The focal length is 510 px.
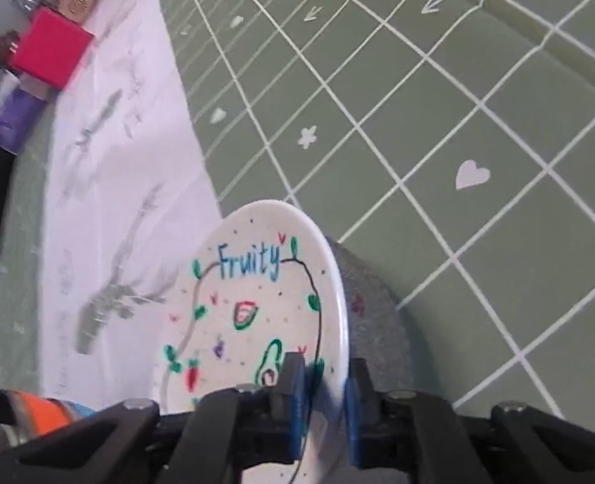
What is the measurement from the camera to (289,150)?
28.7cm

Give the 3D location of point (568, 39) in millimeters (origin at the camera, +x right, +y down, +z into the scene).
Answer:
(113, -86, 181)

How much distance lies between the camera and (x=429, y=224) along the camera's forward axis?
20.3 centimetres

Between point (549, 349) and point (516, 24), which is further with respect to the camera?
point (516, 24)

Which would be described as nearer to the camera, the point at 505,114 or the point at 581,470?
the point at 581,470

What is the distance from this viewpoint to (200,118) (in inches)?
14.98

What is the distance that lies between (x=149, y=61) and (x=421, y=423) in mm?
532

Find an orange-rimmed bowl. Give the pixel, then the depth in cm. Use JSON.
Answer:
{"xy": [29, 420], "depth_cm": 20.2}

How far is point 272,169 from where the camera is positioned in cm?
29.0

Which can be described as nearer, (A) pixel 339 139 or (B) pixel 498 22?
(B) pixel 498 22

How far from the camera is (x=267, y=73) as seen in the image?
1.102 feet

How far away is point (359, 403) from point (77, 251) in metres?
0.446

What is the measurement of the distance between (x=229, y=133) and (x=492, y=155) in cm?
19.7

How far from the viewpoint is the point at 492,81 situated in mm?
202

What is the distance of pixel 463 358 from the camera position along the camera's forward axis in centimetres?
17.3

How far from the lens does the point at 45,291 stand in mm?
519

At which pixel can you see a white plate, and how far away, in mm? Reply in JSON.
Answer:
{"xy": [260, 308], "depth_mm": 188}

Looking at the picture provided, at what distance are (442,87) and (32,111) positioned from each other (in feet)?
3.118

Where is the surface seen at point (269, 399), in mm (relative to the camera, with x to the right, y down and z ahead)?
(-6, 32, 100)
